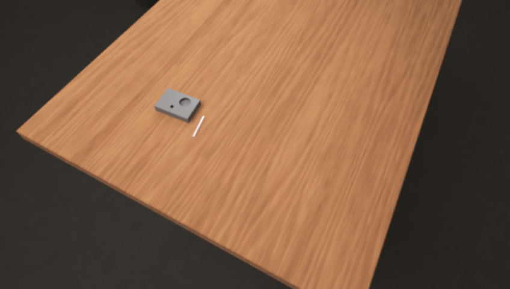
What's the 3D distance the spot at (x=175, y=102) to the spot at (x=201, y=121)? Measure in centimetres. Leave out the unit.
6.4

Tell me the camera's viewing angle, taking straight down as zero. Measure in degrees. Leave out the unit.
32

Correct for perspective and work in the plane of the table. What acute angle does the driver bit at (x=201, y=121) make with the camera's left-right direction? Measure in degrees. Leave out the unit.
72

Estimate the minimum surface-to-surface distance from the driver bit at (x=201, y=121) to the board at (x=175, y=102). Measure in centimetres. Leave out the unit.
1.7

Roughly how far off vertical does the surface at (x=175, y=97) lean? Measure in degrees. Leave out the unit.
90

